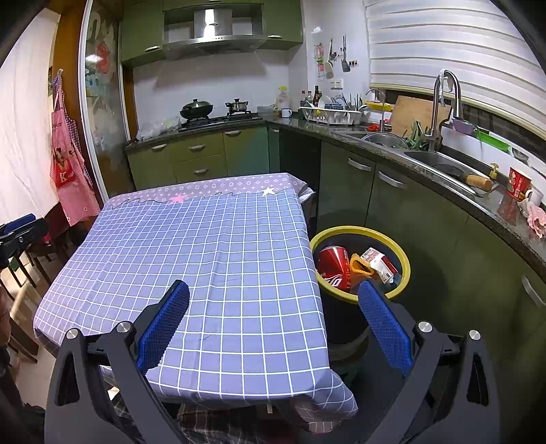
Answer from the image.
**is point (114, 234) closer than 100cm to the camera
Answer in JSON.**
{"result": true}

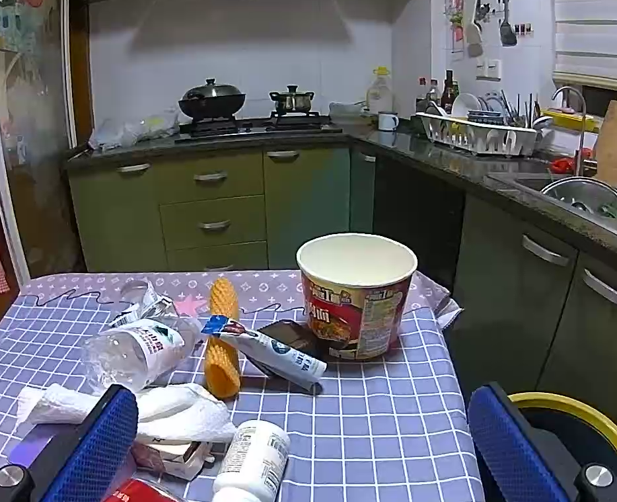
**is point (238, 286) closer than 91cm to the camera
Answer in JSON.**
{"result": true}

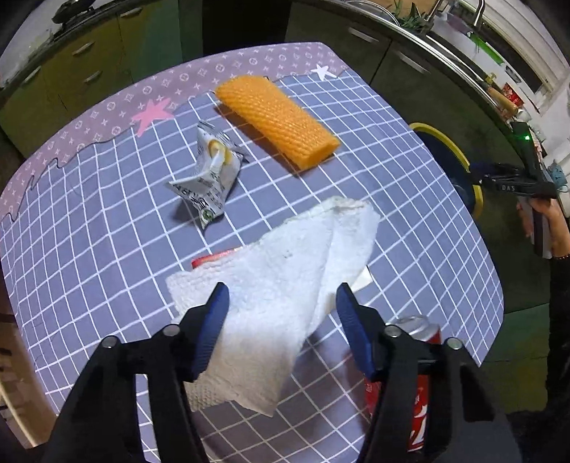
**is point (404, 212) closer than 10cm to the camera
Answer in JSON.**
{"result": false}

